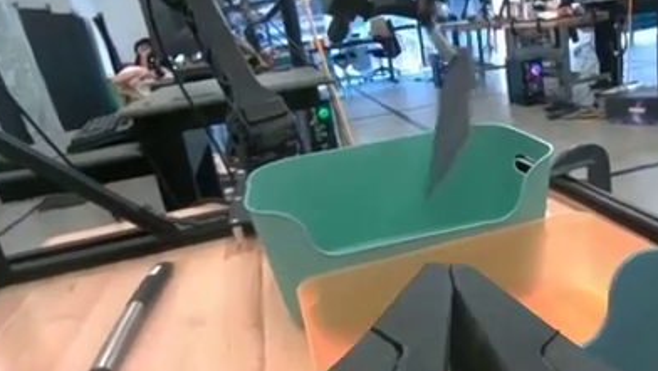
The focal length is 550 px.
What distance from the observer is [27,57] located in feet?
17.041

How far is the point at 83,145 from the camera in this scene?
4.358ft

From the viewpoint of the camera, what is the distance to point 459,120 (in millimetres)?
608

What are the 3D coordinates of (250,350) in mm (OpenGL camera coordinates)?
(-65, -142, -481)

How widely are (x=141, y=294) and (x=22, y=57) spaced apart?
17.455 ft

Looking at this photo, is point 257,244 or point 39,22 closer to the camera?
point 257,244

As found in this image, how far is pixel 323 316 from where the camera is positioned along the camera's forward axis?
433 mm

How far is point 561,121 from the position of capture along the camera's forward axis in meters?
4.418

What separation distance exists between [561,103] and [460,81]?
4.570 m

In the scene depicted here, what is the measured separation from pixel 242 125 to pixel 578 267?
433mm

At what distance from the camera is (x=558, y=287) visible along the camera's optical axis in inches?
18.07

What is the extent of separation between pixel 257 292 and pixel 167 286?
0.431 feet

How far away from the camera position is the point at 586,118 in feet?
14.182

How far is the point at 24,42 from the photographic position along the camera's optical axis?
204.37 inches

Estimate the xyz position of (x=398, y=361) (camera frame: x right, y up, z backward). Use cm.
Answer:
(0.9, -2.1, -6.5)

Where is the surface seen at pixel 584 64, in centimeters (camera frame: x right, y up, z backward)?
(235.5, 111.6, -476.0)

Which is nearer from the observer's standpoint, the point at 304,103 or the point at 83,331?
the point at 83,331

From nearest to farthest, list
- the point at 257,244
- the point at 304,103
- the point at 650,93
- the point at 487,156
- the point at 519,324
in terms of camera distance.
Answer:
the point at 519,324 < the point at 487,156 < the point at 257,244 < the point at 304,103 < the point at 650,93

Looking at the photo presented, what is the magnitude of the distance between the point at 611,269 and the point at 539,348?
1.489ft

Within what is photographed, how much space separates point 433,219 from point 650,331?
39.4 cm

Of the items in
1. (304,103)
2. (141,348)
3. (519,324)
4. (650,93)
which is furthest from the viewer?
(650,93)

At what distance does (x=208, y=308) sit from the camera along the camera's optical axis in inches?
22.64

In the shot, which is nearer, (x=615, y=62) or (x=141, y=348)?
(x=141, y=348)
